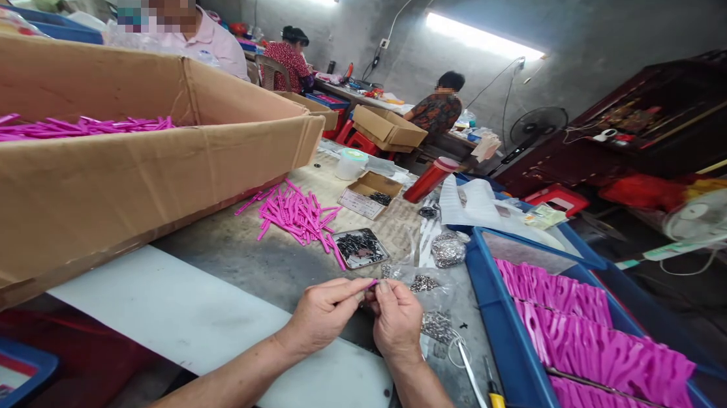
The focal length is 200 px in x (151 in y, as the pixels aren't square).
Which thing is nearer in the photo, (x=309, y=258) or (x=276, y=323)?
(x=276, y=323)

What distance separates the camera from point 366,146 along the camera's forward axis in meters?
1.520

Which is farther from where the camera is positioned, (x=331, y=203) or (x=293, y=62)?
(x=293, y=62)

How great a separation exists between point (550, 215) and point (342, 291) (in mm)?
838

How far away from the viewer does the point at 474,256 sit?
1.591 ft

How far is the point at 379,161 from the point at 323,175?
0.237 meters

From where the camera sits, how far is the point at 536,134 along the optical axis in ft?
6.520

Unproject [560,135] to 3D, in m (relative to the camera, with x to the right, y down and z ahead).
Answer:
(1.820, -0.844, 1.979)

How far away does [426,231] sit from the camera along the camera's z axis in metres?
0.550

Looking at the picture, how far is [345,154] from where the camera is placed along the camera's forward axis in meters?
0.538

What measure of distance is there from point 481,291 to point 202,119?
80.9 cm

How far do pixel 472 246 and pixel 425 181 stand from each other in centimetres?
25.2

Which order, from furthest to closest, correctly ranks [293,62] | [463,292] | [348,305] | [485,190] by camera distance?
[293,62] → [485,190] → [463,292] → [348,305]

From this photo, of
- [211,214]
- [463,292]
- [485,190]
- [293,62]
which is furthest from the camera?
[293,62]

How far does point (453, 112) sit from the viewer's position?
1.641 m

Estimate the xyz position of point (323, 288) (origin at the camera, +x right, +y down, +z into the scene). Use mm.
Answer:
(-46, 129, 235)

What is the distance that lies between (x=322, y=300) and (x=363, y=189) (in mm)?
449

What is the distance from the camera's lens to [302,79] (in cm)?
186.1

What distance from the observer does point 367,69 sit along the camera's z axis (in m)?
2.393

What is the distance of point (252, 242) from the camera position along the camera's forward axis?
1.126 ft

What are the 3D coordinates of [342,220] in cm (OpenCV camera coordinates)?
(-5.0, 5.1, 47.1)

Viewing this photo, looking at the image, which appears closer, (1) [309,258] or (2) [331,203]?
(1) [309,258]

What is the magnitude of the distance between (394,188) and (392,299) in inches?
16.50
